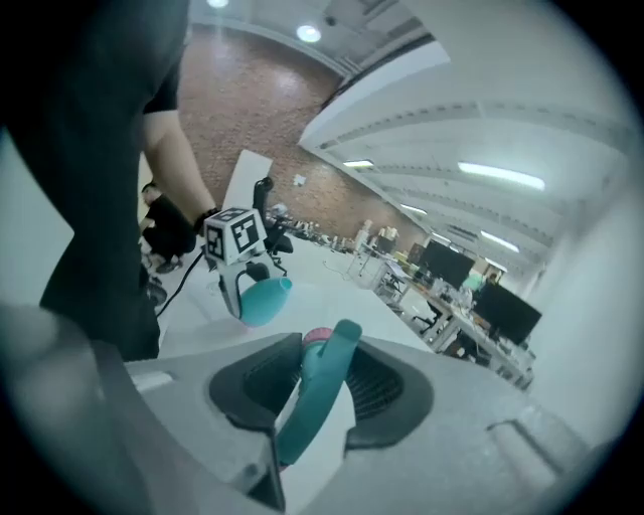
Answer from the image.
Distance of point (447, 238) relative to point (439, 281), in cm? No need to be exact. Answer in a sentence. The actual distance between point (439, 281) and point (447, 238) is close to 470 cm.
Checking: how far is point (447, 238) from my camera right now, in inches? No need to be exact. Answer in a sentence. In camera coordinates, point (447, 238) has a depth of 182 in.
